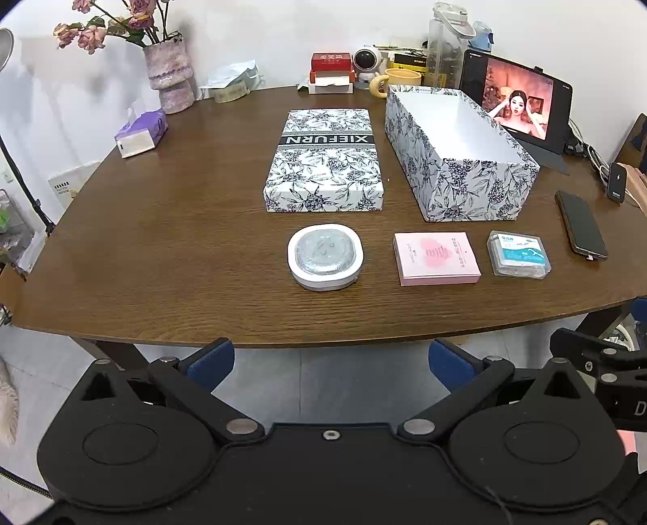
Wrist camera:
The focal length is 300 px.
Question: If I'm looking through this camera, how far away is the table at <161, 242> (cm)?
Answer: About 37.3 cm from the camera.

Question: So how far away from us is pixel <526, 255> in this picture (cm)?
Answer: The camera is 30.9 cm from pixel <526, 255>.

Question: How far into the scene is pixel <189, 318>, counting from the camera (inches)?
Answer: It's roughly 11.9 in from the lens.

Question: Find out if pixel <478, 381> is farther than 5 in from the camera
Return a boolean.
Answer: false

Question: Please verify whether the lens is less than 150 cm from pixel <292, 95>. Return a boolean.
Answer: true

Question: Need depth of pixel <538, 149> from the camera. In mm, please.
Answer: 526 mm or so.

